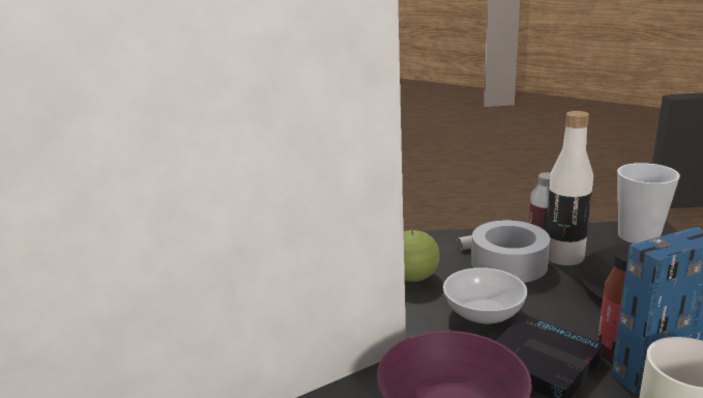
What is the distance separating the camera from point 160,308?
24.00 inches

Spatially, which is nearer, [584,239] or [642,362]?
[642,362]

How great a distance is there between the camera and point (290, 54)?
0.596 metres

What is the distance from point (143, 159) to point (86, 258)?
0.103 metres

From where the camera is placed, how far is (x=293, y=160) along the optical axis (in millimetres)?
634

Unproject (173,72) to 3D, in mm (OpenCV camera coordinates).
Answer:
(-154, -110, 544)

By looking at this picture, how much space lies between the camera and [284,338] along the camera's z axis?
0.701m

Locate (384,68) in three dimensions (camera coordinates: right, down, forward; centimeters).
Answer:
(3.4, -13.4, 65.6)

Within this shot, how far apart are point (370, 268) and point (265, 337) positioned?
5.64 inches

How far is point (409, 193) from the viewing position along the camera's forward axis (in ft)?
9.621

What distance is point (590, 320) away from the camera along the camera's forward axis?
85.0 centimetres

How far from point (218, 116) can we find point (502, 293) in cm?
50.6

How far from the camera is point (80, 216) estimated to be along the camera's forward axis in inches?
21.29

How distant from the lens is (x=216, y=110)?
0.576 metres

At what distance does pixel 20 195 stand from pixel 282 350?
1.067ft
